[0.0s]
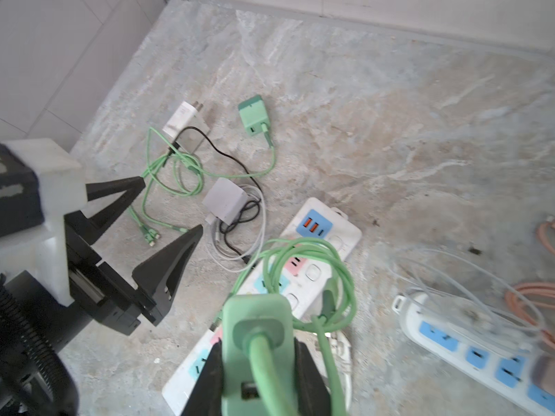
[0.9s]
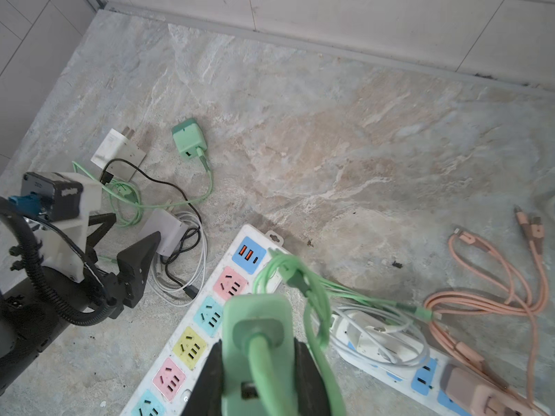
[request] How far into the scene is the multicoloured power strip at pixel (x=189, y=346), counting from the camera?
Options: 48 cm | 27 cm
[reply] 27 cm
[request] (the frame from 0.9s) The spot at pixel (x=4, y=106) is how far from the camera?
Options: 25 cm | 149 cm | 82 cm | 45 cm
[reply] 45 cm
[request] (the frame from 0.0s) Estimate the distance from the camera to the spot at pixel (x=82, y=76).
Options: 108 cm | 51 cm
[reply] 51 cm
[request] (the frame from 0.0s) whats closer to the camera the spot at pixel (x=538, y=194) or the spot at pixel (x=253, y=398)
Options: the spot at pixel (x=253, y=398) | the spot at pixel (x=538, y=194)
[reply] the spot at pixel (x=253, y=398)
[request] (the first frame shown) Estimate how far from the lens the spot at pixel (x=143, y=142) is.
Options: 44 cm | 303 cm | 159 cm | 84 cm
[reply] 44 cm
